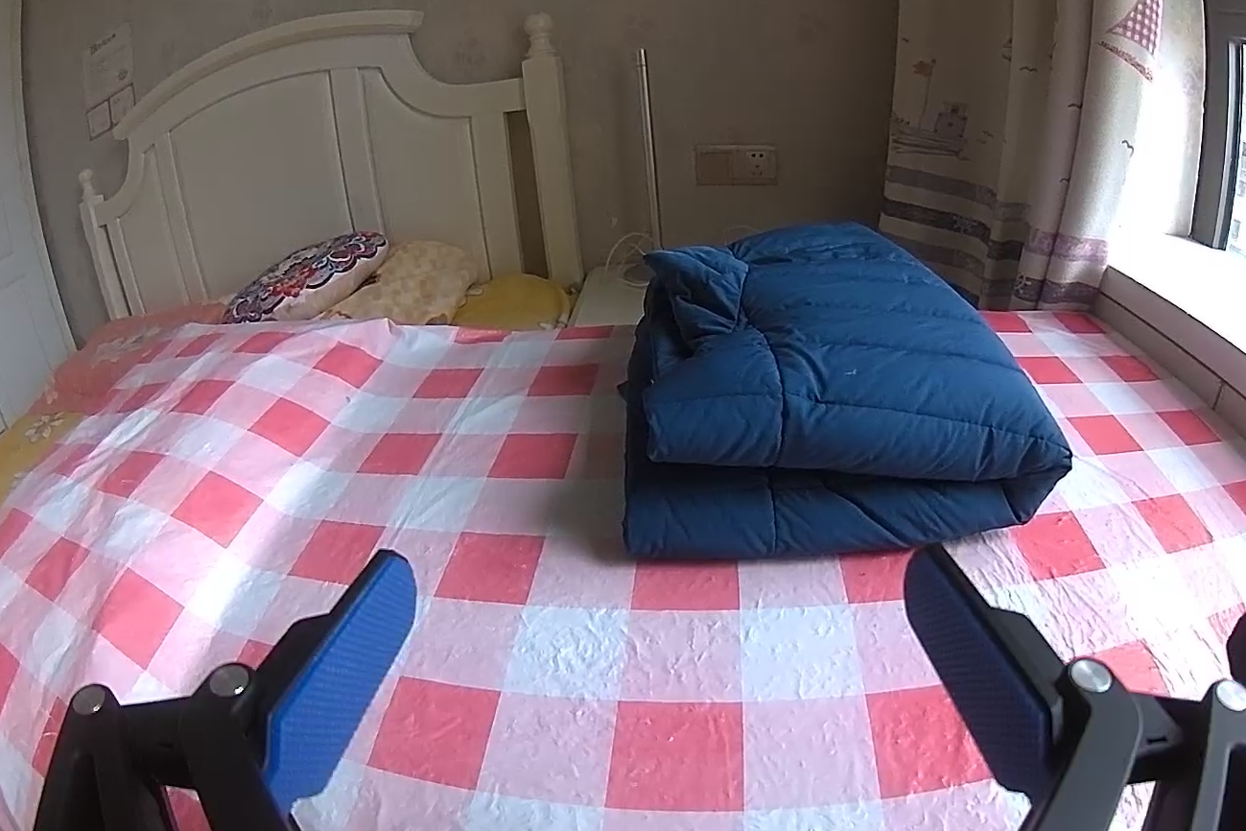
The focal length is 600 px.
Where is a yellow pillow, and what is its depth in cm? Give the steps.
Location: (521, 299)
Edges: (465, 301), (570, 301)
Apparent size = 570 − 465 = 105 px
Real size ≈ 21.1 cm
Distance = focal length × real size / apparent size = 600 × 21.1 / 105 = 120.6 cm
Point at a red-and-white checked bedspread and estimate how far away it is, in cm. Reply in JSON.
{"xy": [735, 763], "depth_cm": 21.5}
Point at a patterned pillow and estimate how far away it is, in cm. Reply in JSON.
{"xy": [308, 282], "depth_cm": 90.8}
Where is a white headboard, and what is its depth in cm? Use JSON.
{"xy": [308, 130], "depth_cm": 107.8}
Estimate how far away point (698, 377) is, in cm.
29.9
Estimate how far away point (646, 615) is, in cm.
29.2
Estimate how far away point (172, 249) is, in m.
1.191
